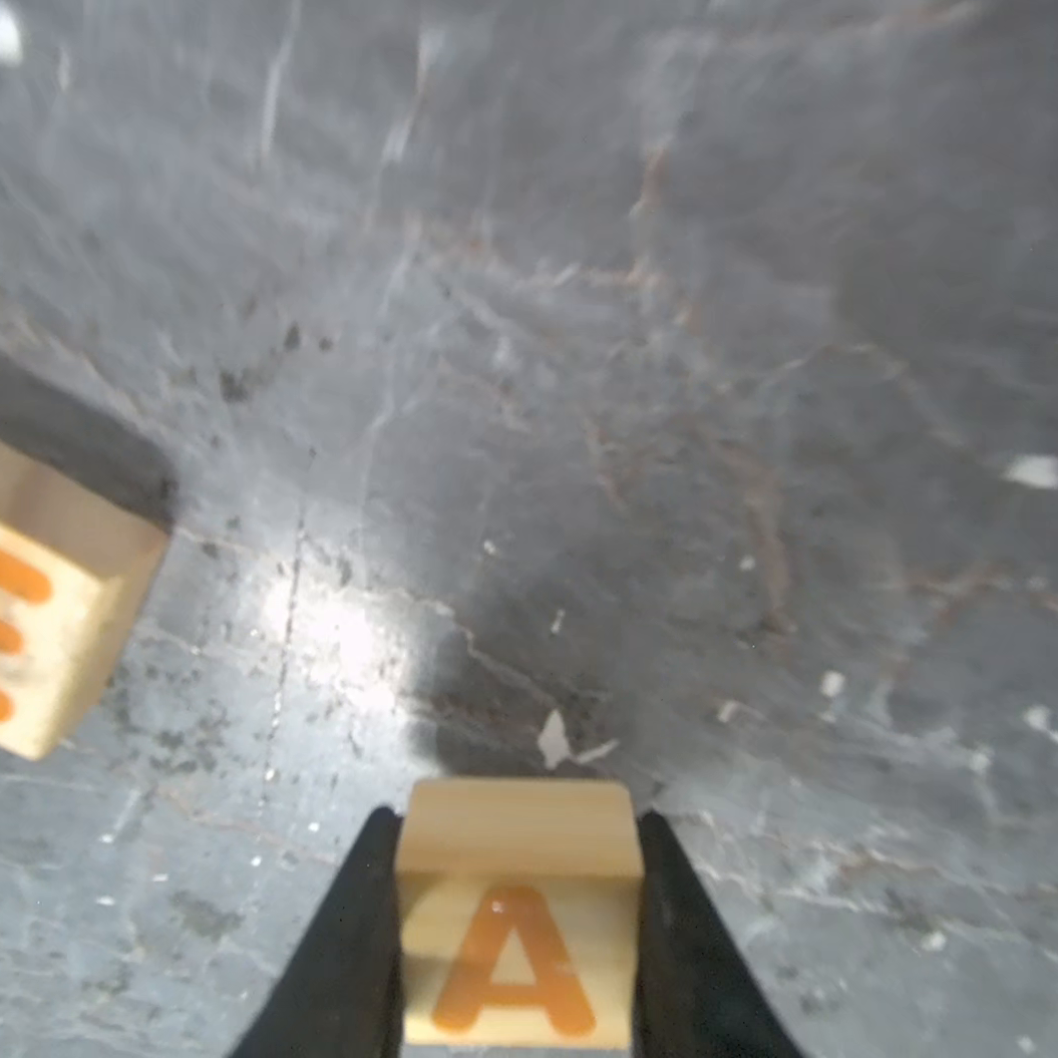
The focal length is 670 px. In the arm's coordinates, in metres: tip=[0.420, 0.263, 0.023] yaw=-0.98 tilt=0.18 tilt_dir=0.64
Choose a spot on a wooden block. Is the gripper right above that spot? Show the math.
Wooden block: pixel (520, 863)
Spot straight below the gripper: (533, 841)
Offset right in the picture ≈ -0.002 m
Offset up in the picture ≈ 0.008 m (as if seen from straight overhead; perspective puts the point's pixel below the landing spot)
Picture right, in the arm's axes = (cos(yaw), sin(yaw)) = (cos(-0.98), sin(-0.98)) = (0.557, -0.830)
Picture up, in the arm's axes = (-sin(yaw), cos(yaw)) = (0.830, 0.557)
Move = offset right * picture right + offset up * picture up = -0.002 * (0.557, -0.830) + 0.008 * (0.830, 0.557) = (0.006, 0.006) m
Goal = tip + move = (0.420, 0.263) + (0.006, 0.006) = (0.426, 0.269) m
Length of the move = sqrt(0.006^2 + 0.006^2) = 0.008 m
Lined up (within 0.02 m)? 0.008 < 0.02, so yes
